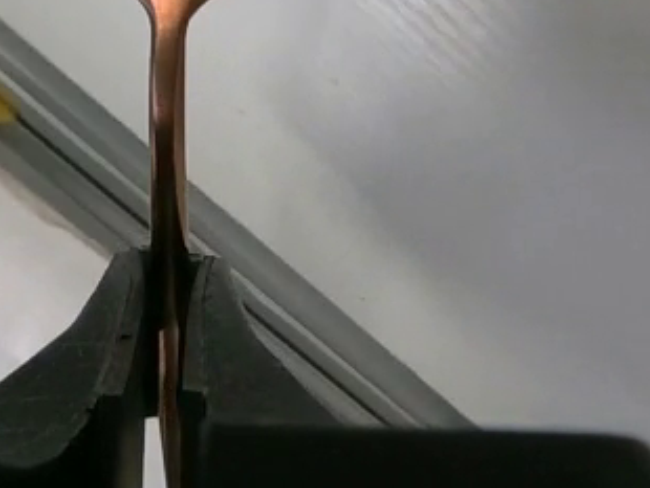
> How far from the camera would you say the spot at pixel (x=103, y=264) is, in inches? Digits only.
10.7
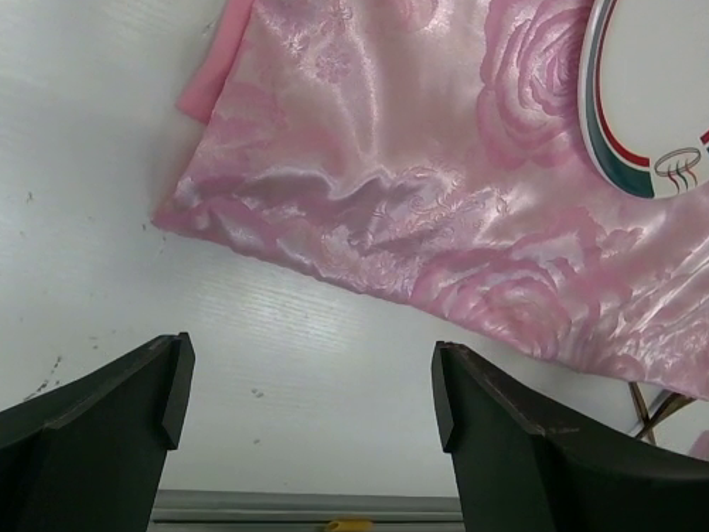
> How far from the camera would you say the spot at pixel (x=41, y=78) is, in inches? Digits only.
9.0
